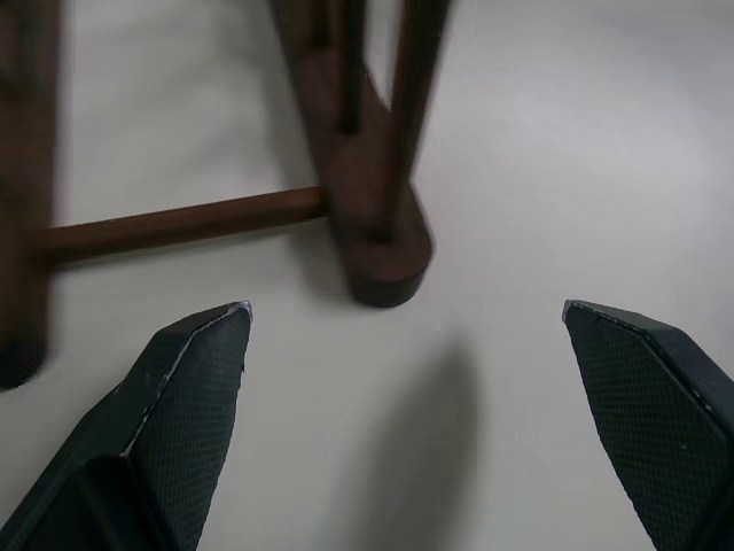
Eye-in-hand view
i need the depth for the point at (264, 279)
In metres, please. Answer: Somewhere near 0.134 m.
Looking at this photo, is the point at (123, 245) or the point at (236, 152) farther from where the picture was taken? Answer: The point at (236, 152) sits farther back.
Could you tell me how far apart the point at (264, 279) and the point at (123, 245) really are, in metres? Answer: Estimated: 0.041 m.
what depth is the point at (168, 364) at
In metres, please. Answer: The camera is 0.068 m from the point at (168, 364).
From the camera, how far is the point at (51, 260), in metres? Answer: It's roughly 0.126 m from the lens.
